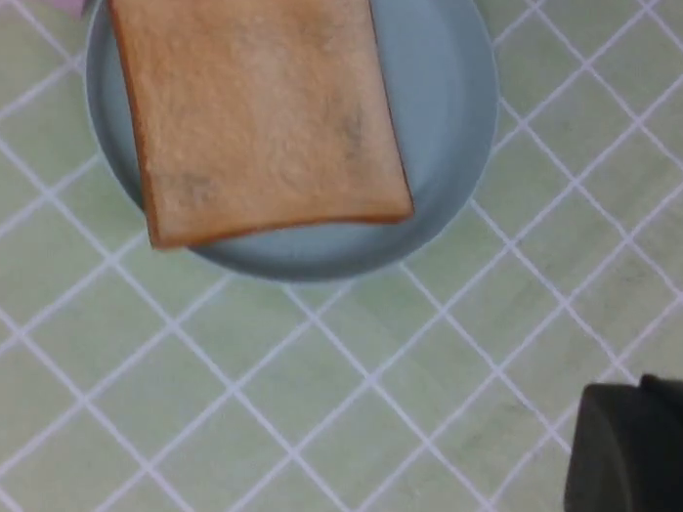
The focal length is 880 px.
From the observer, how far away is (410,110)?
41.7 cm

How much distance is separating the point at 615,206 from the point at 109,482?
27.1 cm

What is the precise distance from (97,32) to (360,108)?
0.386 feet

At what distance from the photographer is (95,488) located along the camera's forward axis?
0.364 m

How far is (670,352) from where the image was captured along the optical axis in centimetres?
44.4

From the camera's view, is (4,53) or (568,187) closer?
(4,53)

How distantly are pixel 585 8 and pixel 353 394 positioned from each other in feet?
0.746

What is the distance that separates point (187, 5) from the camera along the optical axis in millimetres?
367

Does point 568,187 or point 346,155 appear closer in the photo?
point 346,155

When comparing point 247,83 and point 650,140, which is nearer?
point 247,83

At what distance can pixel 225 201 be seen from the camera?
355 millimetres

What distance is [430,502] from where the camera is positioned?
0.402m

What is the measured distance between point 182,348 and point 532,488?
174mm

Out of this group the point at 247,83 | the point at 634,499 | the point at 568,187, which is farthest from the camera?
the point at 568,187

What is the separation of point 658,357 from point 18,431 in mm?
299

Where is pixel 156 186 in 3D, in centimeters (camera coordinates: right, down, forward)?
(-7.3, -2.8, 34.5)

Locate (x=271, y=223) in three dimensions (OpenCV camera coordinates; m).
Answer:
(-0.029, -0.014, 0.364)

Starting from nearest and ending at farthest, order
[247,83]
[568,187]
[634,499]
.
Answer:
[634,499], [247,83], [568,187]

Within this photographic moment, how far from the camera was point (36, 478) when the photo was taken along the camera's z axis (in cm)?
35.8

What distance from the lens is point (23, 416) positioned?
0.358 metres

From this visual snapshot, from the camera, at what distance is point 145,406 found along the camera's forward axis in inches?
14.66

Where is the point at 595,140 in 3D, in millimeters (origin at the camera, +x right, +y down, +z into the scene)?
(125, -58, 444)

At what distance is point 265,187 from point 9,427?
0.471 feet
